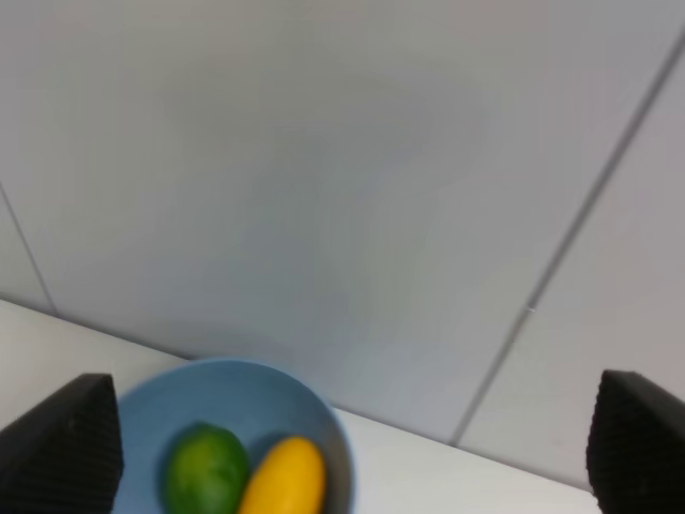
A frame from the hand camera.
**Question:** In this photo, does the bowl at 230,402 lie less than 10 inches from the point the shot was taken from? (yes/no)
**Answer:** No.

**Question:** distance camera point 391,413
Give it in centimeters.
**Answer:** 53.4 centimeters.

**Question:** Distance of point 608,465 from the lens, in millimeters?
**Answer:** 114 millimeters.

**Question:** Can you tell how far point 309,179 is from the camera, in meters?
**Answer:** 0.344 meters.

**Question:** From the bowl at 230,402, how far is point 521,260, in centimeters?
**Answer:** 27.0 centimeters.

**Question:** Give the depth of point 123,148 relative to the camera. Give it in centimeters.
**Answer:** 38.4 centimeters.

